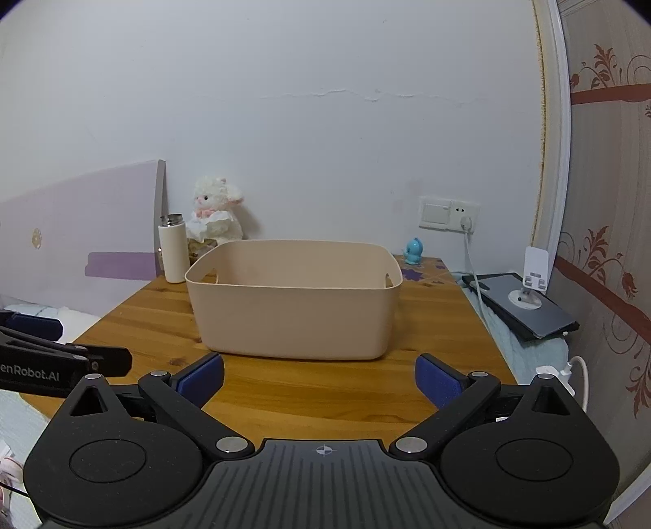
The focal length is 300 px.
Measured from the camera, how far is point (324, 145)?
0.76 m

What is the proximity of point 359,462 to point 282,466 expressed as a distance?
0.01m

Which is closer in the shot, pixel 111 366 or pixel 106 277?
pixel 111 366

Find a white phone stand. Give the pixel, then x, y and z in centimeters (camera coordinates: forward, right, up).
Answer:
[532,277], at (59.7, 49.7, 2.0)

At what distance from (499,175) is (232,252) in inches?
29.28

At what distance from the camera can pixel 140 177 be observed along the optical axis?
79.0 cm

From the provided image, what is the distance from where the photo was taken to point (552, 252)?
74.1 cm

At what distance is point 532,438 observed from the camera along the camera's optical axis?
0.05m

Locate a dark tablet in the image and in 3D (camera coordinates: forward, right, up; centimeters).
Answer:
(547, 319), at (58.4, 53.9, -7.9)

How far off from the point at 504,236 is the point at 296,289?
2.458ft

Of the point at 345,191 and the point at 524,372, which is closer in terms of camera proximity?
the point at 524,372

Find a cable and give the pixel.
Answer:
[466,221]

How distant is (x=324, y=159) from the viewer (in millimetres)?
774

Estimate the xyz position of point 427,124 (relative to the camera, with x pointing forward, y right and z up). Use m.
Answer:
(0.701, 0.281, 0.435)

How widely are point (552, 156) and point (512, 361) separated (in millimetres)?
625

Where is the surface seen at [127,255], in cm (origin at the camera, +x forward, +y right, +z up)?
(84.3, -63.7, 10.1)

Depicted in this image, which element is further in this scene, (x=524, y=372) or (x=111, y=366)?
(x=524, y=372)

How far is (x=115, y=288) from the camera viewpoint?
87.9 cm

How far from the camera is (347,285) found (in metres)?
0.55

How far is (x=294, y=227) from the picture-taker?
863mm
